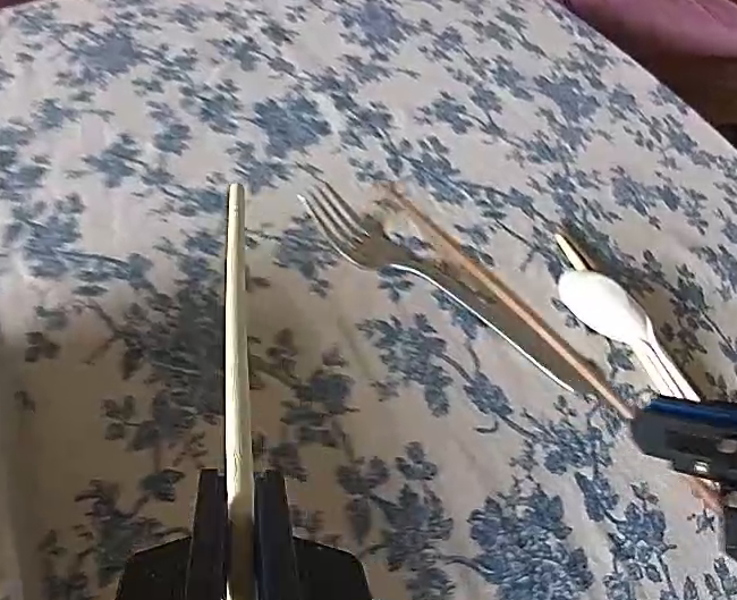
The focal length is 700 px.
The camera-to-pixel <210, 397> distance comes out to 295 mm.
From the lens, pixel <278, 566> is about 89 mm away.
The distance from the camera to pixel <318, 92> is 479 mm.
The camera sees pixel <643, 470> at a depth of 297 mm.
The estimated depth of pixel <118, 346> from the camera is 306 mm.
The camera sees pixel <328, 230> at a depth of 377 mm.
